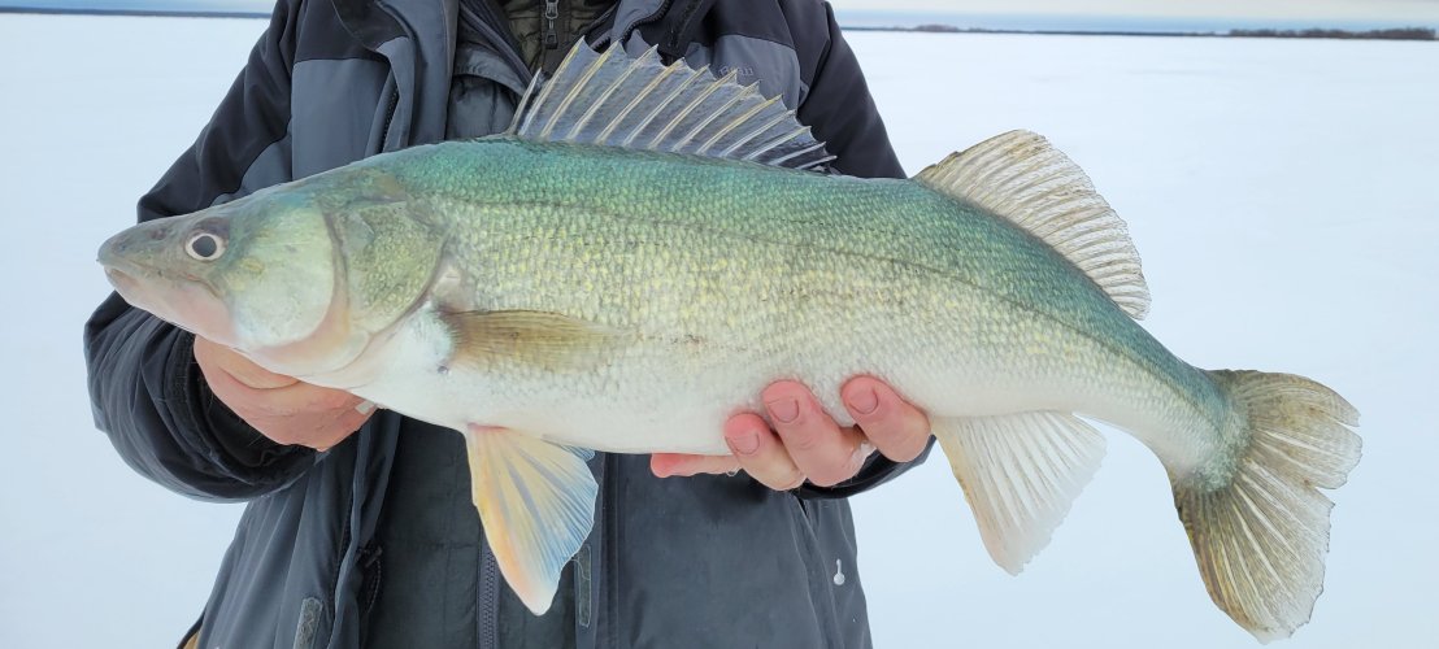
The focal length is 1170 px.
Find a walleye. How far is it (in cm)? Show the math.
Location: (730, 303)
Endpoints: (108, 242), (1351, 423)
Apparent size = sqrt((1351 - 108)**2 + (423 - 242)**2) = 1256 px
True size ~ 67.0 cm
Depth = focal length * true size / apparent size = 1170 * 67.0 / 1256 = 62.4 cm
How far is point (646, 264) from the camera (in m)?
0.607
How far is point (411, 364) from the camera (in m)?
0.599
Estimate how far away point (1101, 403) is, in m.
0.667
